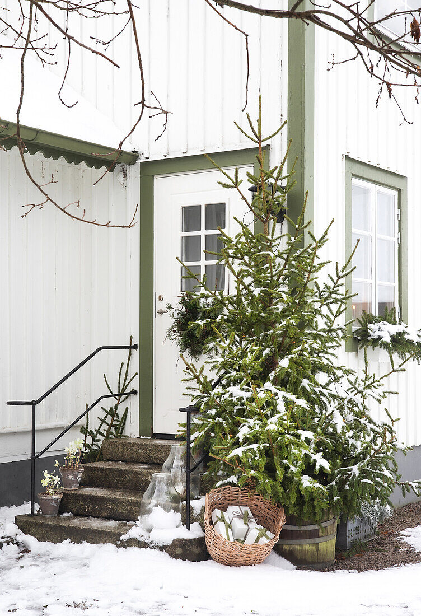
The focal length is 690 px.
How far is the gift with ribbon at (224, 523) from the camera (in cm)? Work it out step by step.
Edges: (219, 509), (227, 540)
Actual size ~ 20.8 cm
Size in the image = sqrt((227 - 219)**2 + (540 - 509)**2) = 32 px
Distance = focal length * actual size / size in the image = 690 * 20.8 / 32 = 448.5 cm
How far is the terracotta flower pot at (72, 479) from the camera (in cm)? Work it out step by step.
Edges: (59, 470), (83, 470)
Actual size ~ 20.0 cm
Size in the image = 83 - 59 = 24 px
Distance = focal length * actual size / size in the image = 690 * 20.0 / 24 = 575.0 cm
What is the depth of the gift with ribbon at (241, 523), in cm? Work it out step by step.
Edges: (241, 506), (241, 541)
Actual size ~ 23.5 cm
Size in the image = 541 - 506 = 35 px
Distance = focal length * actual size / size in the image = 690 * 23.5 / 35 = 463.3 cm
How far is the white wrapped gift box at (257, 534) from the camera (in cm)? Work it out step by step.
Edges: (246, 536), (274, 535)
Actual size ~ 18.4 cm
Size in the image = sqrt((274 - 246)**2 + (536 - 535)**2) = 28 px
Distance = focal length * actual size / size in the image = 690 * 18.4 / 28 = 453.4 cm
